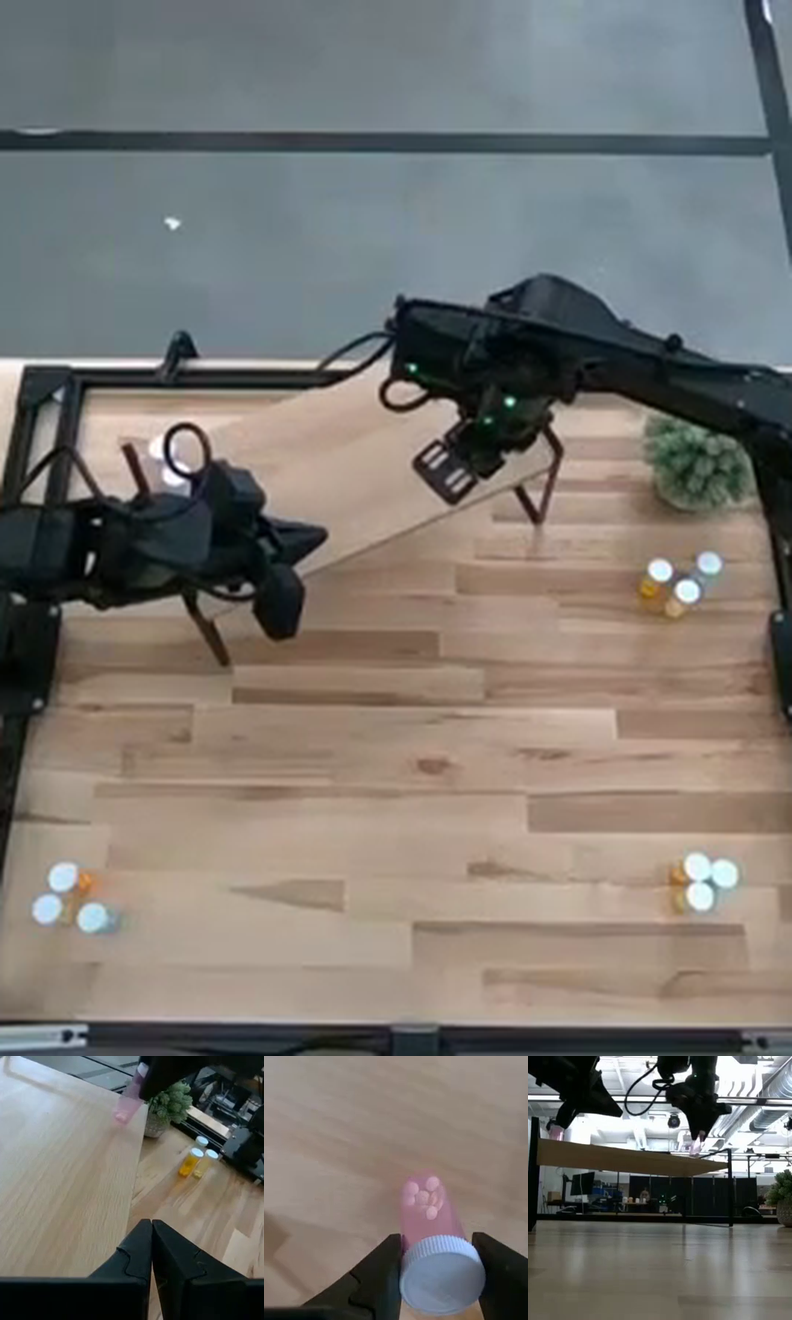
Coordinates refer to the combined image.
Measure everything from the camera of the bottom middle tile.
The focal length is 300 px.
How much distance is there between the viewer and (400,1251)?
0.09 meters

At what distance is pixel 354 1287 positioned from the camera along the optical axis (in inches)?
2.59

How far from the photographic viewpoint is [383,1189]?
150mm

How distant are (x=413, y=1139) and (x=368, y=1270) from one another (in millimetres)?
86

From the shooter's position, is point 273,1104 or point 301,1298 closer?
point 273,1104

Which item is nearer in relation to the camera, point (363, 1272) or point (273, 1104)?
point (363, 1272)

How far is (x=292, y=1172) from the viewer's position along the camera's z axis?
148 mm

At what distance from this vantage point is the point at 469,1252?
8.5 cm

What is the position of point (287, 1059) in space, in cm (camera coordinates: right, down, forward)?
(-4.9, -5.8, 13.9)

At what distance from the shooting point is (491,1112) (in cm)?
14.5

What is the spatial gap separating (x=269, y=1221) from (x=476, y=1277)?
0.860 feet

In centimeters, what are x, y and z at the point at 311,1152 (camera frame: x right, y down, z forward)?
(-4.0, -1.7, 14.6)

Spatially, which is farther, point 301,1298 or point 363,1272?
point 301,1298

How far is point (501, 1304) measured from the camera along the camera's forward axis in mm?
75

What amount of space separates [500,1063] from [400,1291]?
0.379 ft

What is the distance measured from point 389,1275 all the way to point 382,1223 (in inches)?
3.15

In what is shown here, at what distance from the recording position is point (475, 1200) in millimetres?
152
